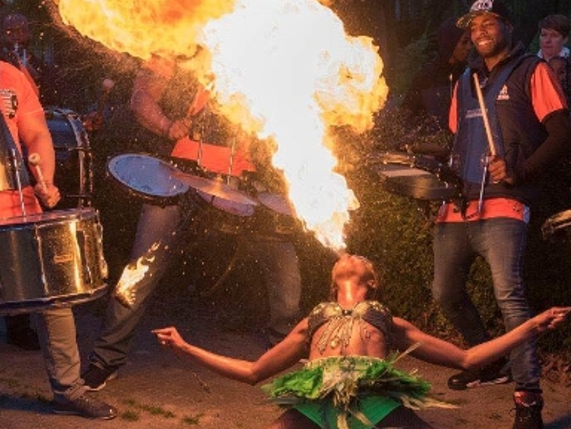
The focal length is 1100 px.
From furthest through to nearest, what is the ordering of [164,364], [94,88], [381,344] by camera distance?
[94,88] → [164,364] → [381,344]

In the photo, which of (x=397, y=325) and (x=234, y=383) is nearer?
(x=397, y=325)

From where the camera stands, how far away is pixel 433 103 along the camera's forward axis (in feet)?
27.1

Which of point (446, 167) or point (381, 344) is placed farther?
point (446, 167)

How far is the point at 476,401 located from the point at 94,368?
226 cm

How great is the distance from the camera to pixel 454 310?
21.4 feet

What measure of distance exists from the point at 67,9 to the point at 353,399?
135 inches

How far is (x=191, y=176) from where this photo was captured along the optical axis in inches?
258

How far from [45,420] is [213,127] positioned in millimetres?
2011

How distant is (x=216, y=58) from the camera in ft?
21.3

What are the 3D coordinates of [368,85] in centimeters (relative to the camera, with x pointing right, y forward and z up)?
(50, 670, 78)

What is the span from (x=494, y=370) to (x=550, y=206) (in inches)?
41.9

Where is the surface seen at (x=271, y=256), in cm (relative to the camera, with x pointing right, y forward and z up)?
(-9, 708, -27)

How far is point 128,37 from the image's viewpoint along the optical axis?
6.86m

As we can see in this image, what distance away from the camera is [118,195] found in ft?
31.0

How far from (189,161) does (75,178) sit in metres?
2.15

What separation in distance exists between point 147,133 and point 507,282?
369 centimetres

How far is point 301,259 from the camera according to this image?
8.22 meters

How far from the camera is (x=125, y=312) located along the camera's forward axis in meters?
6.55

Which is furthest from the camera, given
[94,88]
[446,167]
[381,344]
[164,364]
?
[94,88]

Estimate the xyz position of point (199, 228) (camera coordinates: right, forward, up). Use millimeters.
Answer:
(-530, 6816, -87)

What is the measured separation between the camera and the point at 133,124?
30.4ft

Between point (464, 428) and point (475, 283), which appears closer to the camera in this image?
point (464, 428)
